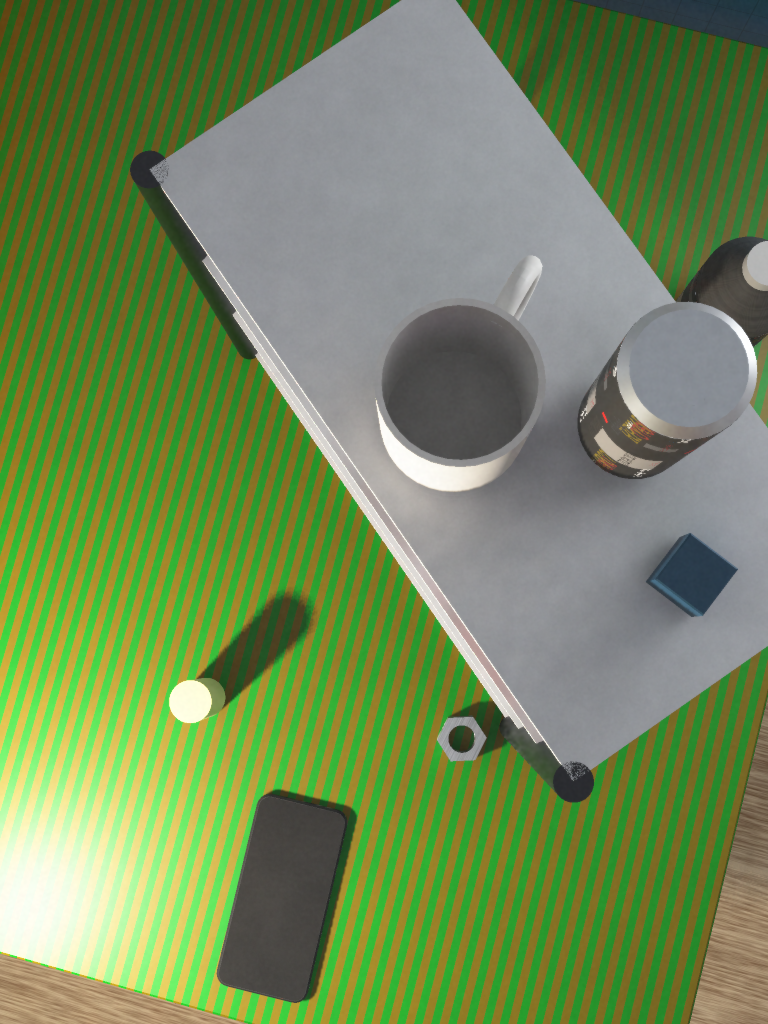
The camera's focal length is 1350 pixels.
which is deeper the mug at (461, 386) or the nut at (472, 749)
The nut is deeper.
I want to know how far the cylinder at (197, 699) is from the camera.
It's roughly 963 mm from the lens.
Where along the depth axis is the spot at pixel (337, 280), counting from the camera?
Around 652 mm.
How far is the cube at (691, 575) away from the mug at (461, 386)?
Best guess: 139 mm.
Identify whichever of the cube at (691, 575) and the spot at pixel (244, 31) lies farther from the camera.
The spot at pixel (244, 31), I'd say.
